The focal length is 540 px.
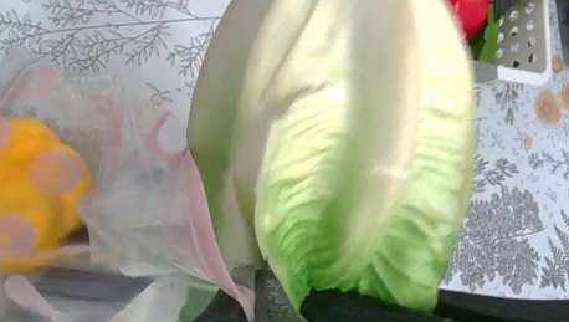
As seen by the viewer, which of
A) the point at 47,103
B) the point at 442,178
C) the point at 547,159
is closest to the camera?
the point at 442,178

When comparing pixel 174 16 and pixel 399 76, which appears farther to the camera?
pixel 174 16

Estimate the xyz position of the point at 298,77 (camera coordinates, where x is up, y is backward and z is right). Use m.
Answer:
(0.021, -0.137, 0.003)

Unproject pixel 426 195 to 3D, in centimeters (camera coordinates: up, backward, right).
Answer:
(-1.1, -16.0, 4.2)

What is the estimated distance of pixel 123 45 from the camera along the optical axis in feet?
1.266

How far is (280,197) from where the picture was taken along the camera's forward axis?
0.140 meters

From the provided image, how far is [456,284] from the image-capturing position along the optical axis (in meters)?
0.495

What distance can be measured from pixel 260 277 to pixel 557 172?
1.777ft

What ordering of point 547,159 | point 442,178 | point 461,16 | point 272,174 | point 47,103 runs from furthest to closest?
1. point 547,159
2. point 461,16
3. point 47,103
4. point 442,178
5. point 272,174

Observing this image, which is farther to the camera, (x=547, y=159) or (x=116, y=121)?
(x=547, y=159)

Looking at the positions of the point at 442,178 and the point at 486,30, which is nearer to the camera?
the point at 442,178

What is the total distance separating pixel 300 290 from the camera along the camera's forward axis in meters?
0.172

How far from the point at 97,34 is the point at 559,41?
497mm

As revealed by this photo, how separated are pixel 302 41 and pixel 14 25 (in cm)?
29.0

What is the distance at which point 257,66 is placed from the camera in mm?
137

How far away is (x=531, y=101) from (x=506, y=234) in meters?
0.148

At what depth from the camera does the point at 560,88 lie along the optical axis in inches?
23.88

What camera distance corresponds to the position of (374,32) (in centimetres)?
14.3

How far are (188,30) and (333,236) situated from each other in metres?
0.293

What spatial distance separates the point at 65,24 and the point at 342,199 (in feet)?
0.963

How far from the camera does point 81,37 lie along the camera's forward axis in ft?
1.223

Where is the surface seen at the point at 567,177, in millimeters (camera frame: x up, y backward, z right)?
(-19, -591, 306)

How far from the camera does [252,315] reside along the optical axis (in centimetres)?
10.8
